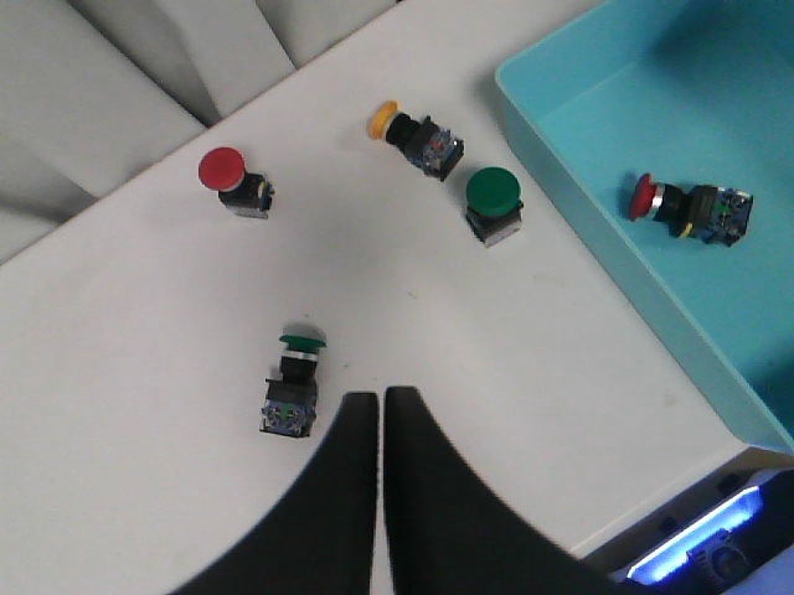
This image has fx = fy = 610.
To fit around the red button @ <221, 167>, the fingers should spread 3.6 centimeters.
